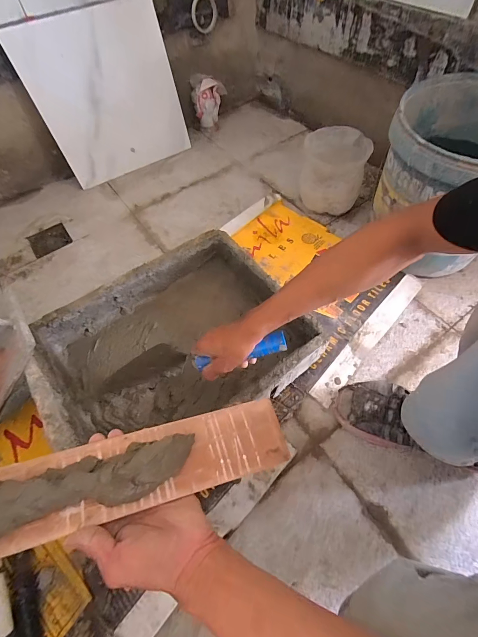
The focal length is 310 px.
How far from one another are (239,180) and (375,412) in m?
0.79

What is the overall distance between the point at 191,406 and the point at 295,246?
1.592 feet

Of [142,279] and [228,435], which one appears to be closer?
[228,435]

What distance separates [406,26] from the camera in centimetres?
66.7

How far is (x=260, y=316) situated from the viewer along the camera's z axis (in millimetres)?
442

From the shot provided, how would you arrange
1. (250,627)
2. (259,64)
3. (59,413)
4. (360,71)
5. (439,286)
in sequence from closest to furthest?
(250,627), (59,413), (439,286), (360,71), (259,64)

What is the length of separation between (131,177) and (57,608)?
40.67 inches

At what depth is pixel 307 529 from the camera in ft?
1.66

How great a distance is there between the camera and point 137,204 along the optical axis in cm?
94.5

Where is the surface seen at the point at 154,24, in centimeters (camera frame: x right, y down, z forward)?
(-23.9, -82.9, 83.5)

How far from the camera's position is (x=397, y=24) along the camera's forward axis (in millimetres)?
681

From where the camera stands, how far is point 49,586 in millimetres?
488

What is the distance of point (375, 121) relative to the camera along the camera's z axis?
87.1 centimetres

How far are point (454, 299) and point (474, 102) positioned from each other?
0.42 meters

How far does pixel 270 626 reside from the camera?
0.26 metres

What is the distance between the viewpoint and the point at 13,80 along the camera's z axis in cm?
77.8

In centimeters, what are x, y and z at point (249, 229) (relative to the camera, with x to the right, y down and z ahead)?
(3.0, -24.9, 84.7)

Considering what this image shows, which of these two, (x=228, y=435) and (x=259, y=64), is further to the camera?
(x=259, y=64)

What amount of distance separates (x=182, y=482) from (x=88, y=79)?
1.09m

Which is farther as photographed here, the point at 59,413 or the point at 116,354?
the point at 116,354

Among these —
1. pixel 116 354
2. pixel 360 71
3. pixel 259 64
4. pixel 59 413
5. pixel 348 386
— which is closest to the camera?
pixel 59 413

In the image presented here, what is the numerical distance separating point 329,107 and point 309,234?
526 millimetres

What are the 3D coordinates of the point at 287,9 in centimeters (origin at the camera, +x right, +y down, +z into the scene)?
(15.1, -96.8, 92.3)
